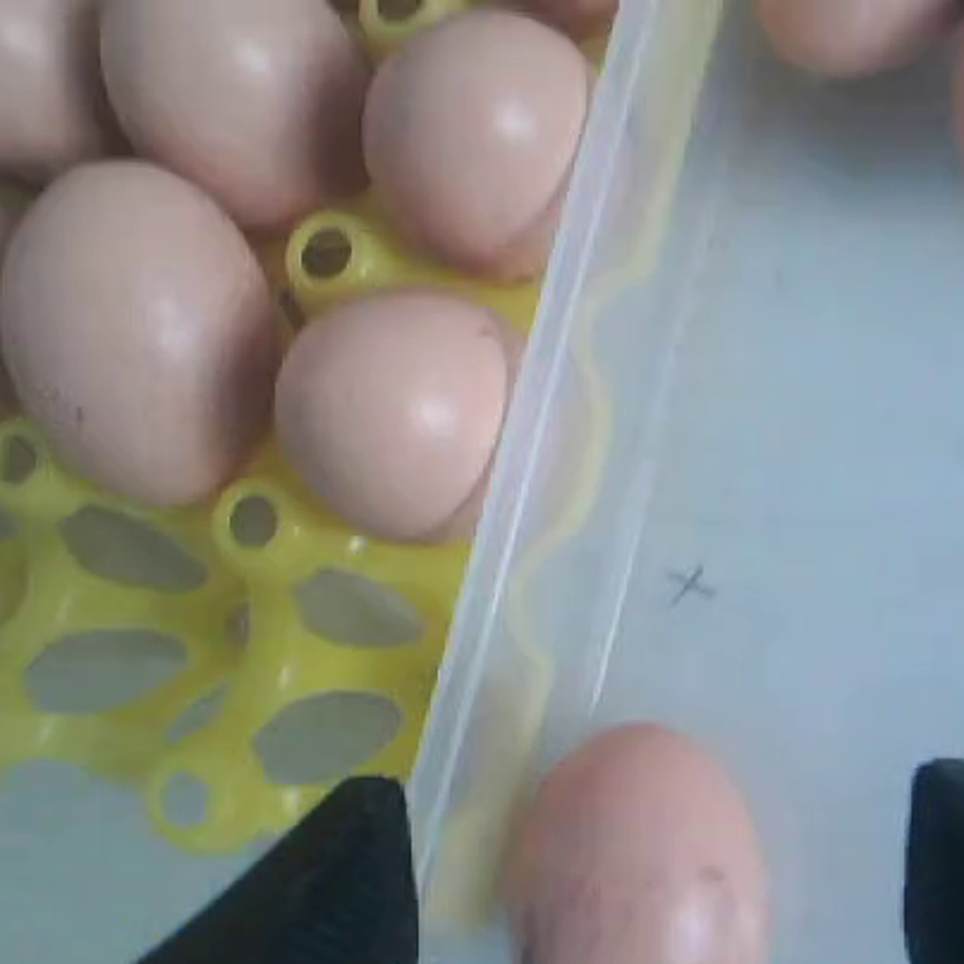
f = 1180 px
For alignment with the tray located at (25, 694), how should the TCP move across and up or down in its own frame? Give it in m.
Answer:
left by 0.110 meters, down by 0.028 meters
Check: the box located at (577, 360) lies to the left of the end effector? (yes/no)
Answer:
yes
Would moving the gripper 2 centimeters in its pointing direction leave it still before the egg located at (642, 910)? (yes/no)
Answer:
yes
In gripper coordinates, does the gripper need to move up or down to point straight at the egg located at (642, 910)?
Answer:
down
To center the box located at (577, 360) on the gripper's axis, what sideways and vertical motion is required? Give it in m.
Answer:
left by 0.011 meters, up by 0.032 meters
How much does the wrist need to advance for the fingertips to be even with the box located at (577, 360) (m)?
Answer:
0.090 meters
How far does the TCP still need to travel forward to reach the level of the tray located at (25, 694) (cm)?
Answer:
8.8 centimeters
